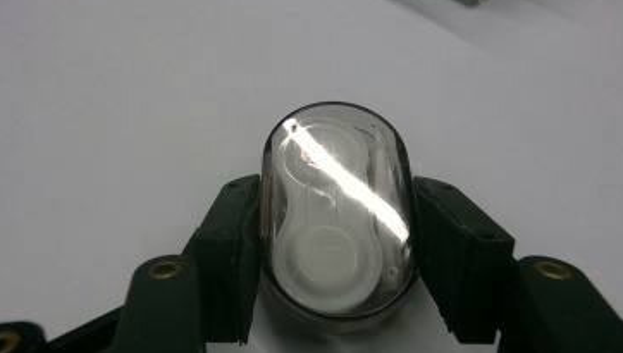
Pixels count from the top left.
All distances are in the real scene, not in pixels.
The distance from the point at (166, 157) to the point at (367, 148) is 7.7 centimetres.
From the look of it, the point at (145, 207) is 11.9 centimetres from the camera.
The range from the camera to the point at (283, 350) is 9.7 centimetres.
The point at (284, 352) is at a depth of 9.7 centimetres.
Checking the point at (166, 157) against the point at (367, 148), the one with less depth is the point at (367, 148).
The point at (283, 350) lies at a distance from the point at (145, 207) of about 6.2 centimetres.
